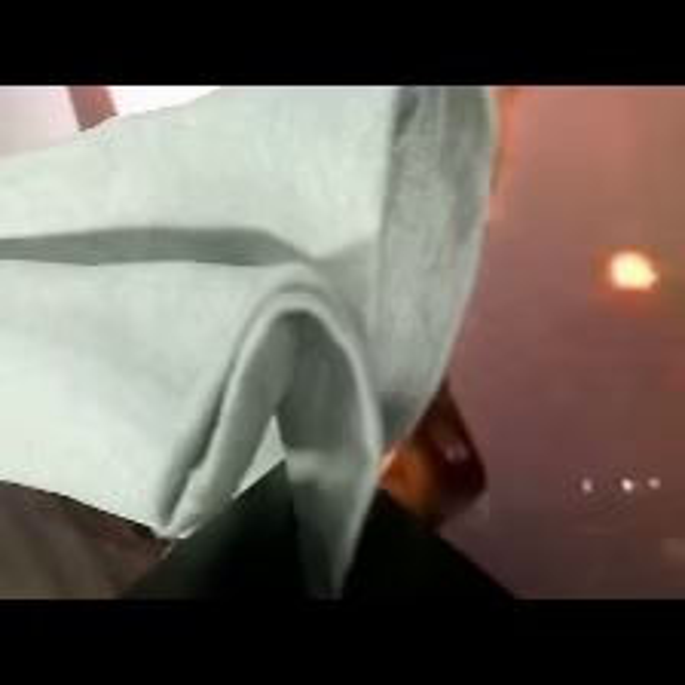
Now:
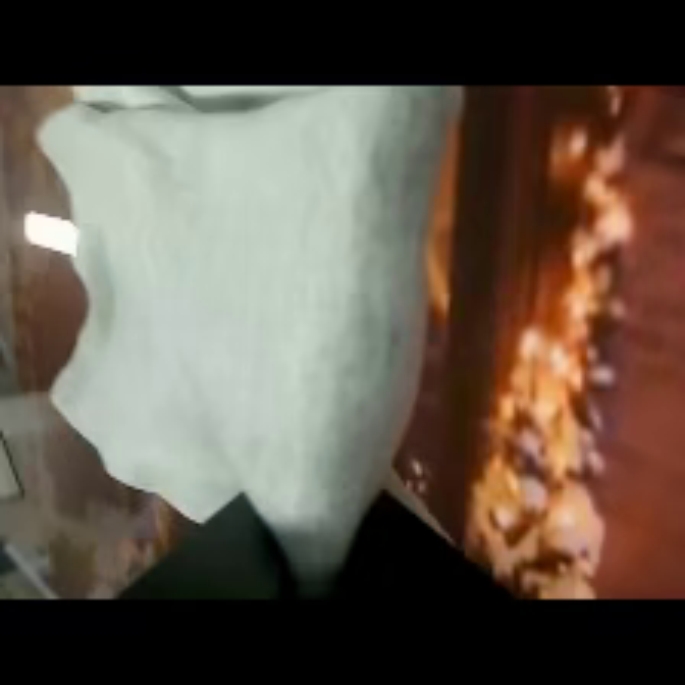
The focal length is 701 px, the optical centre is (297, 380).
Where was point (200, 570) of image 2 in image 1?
on the gripper
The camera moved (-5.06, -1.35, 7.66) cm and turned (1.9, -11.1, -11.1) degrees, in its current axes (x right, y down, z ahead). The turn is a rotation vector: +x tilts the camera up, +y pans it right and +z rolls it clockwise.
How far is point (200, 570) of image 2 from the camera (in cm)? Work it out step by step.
Same point in image 1: it moves with the camera, so can't triangulate
Depth: about 13.0 cm
